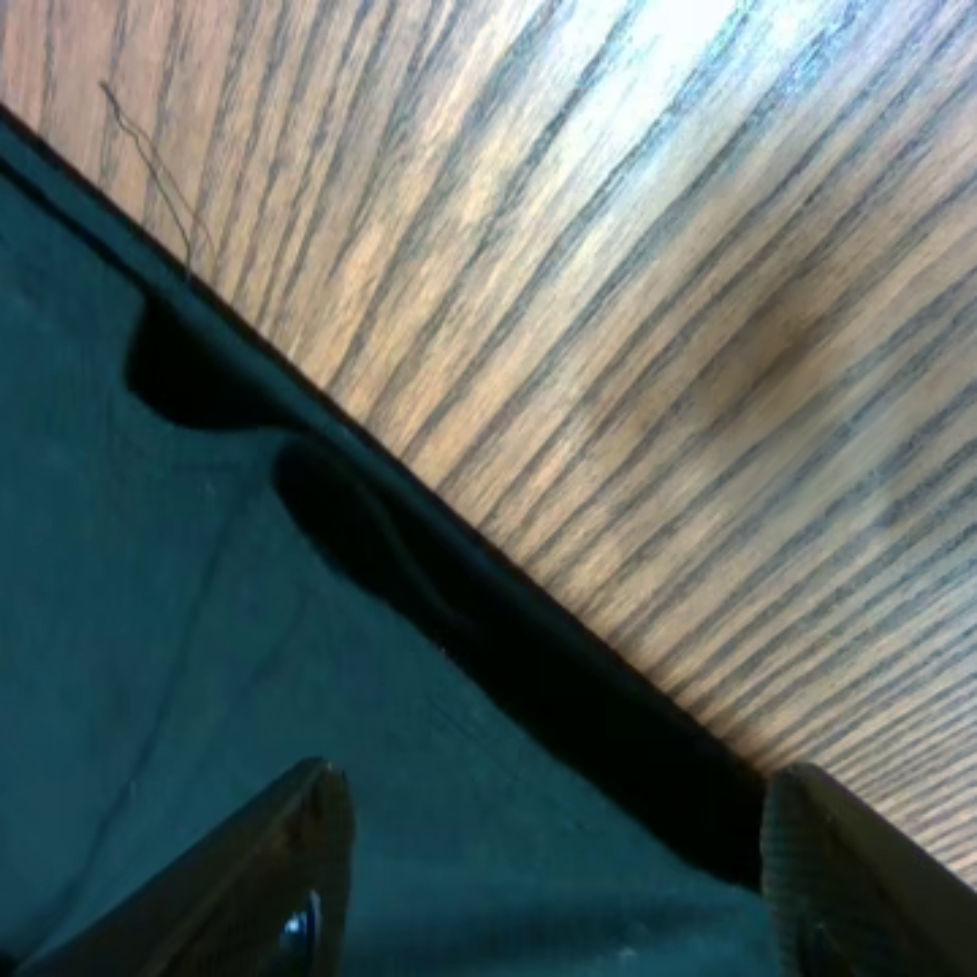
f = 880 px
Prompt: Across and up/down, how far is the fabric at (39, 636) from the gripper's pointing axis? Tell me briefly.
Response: You'd move 13.8 centimetres to the left and 6.2 centimetres down.

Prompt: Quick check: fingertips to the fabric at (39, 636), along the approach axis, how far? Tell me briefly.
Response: 12.2 centimetres.

